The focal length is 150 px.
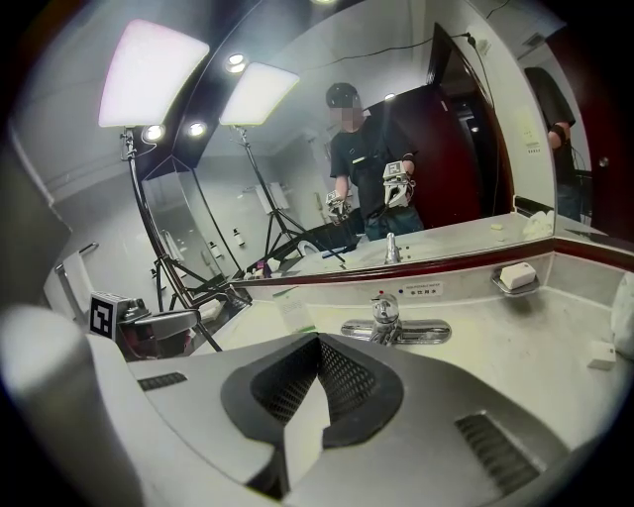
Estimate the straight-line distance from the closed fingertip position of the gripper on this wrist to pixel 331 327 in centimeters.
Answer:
35.7

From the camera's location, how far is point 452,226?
0.660 m

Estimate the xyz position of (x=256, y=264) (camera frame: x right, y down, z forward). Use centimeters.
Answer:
(-64.7, 7.5, 147.4)

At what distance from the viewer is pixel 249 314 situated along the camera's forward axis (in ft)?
2.296

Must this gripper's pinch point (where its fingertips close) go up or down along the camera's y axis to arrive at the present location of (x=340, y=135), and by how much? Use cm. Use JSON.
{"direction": "up", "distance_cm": 80.6}

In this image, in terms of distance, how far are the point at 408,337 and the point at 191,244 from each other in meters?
1.559

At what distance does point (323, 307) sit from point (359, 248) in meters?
0.541

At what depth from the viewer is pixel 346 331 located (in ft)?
1.258

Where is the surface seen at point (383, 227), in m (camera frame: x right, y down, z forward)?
(0.429, -0.202, 0.937)

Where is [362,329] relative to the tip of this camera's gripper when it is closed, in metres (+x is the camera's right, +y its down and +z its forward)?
(0.121, 0.137, 0.261)

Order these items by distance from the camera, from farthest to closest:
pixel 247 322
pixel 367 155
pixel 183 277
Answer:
pixel 183 277, pixel 367 155, pixel 247 322

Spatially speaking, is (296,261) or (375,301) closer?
(375,301)

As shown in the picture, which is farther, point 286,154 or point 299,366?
point 286,154

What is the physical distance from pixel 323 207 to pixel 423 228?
128.5 cm

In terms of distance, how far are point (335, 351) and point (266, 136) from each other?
2.105m

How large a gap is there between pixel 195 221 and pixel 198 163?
21.09 inches

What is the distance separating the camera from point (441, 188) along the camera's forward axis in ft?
3.362

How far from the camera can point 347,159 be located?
81.4cm

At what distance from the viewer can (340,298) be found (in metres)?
0.479

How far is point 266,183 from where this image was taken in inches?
66.24

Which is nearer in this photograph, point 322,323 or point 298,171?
point 322,323

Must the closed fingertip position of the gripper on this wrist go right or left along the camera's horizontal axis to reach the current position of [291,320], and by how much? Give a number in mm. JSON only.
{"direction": "left", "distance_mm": 79}

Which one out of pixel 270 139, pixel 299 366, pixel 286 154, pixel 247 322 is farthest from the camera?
pixel 286 154

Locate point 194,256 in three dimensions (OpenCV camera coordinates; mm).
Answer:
(-1086, -6, 1091)

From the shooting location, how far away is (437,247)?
559 mm

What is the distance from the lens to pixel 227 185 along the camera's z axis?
4.230 feet

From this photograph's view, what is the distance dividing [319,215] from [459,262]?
181.7 centimetres
